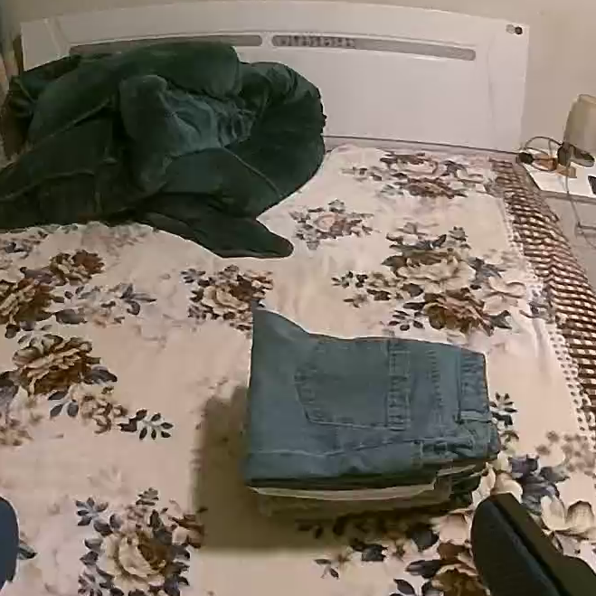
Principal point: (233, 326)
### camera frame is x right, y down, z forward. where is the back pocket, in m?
(0.138, 0.060, 0.713)

